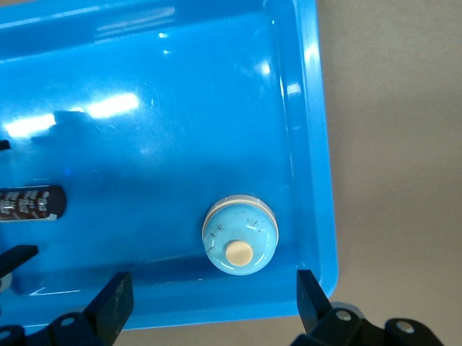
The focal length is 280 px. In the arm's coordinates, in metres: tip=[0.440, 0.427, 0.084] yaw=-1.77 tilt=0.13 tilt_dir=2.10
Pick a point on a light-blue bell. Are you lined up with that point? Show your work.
Light-blue bell: pixel (240, 234)
Where the gripper would land: (223, 241)
Offset right in the image ≈ 0.012 m
Offset up in the image ≈ 0.006 m
Image right, in the arm's axes = (cos(yaw), sin(yaw)) = (cos(-1.77), sin(-1.77)) = (-0.198, -0.980)
Image up, in the arm's axes = (-sin(yaw), cos(yaw)) = (0.980, -0.198)
Move = offset right · image right + offset up · image up = 0.012 · (-0.198, -0.980) + 0.006 · (0.980, -0.198) = (0.004, -0.013) m
Target = tip + move = (0.440, 0.427) + (0.004, -0.013) = (0.444, 0.414) m
Length of the move = √(0.004² + (-0.013)²) = 0.014 m
Lined up (within 0.02 m)? 0.014 < 0.02, so yes
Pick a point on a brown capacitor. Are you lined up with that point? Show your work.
Brown capacitor: pixel (32, 202)
Where the gripper would land: (223, 241)
Offset right in the image ≈ -0.150 m
Offset up in the image ≈ 0.028 m
Image right, in the arm's axes = (cos(yaw), sin(yaw)) = (cos(-1.77), sin(-1.77)) = (-0.198, -0.980)
Image up, in the arm's axes = (-sin(yaw), cos(yaw)) = (0.980, -0.198)
Move = offset right · image right + offset up · image up = -0.150 · (-0.198, -0.980) + 0.028 · (0.980, -0.198) = (0.057, 0.141) m
Target = tip + move = (0.440, 0.427) + (0.057, 0.141) = (0.497, 0.568) m
Length of the move = √(0.057² + 0.141²) = 0.152 m
Lined up (within 0.02 m)? 0.152 ≥ 0.02, so no
